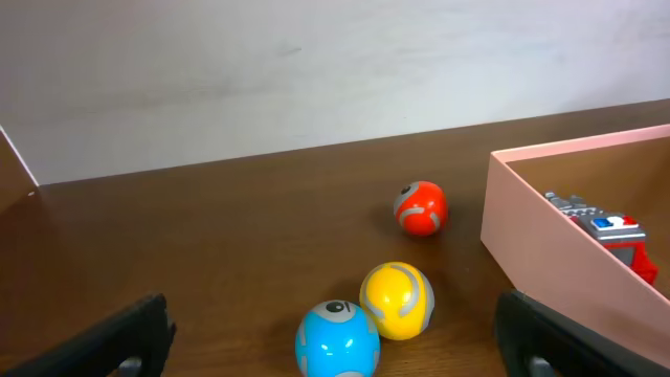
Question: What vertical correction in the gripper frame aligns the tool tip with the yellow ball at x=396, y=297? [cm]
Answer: down 10.8

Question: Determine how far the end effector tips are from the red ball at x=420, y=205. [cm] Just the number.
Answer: 26.9

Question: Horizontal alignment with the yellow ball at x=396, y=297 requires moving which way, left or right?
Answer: right

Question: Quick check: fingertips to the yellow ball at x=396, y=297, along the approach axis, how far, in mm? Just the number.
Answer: 117

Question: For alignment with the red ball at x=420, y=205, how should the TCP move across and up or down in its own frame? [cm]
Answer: right 8.6, then down 9.7

